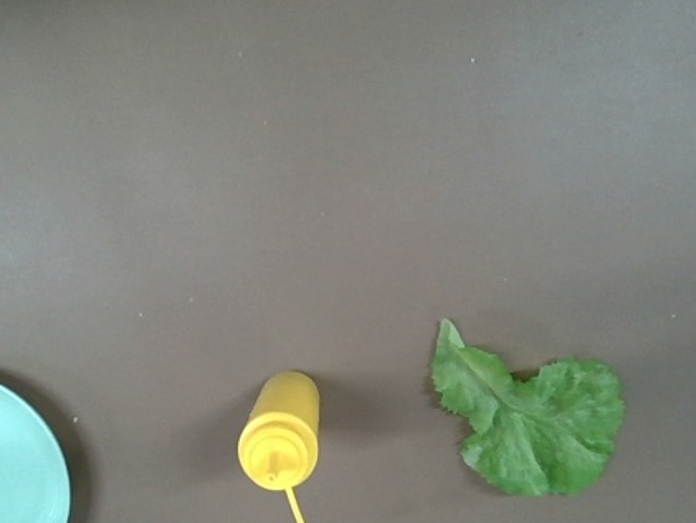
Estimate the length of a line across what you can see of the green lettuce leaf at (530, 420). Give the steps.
Actual size ~ 13.9 cm
Edge pixels: (442, 396), (614, 444)
Apparent size = sqrt((614 - 442)**2 + (444 - 396)**2) = 179 px
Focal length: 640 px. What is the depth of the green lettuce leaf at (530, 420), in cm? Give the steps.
Distance from the camera = focal length * actual size / apparent size = 640 * 13.9 / 179 = 49.7 cm
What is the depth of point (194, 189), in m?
0.499
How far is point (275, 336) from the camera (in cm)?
51.1
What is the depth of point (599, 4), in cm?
45.6
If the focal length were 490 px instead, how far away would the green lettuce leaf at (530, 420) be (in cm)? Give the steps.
Distance from the camera = focal length * actual size / apparent size = 490 * 13.9 / 179 = 38.1 cm
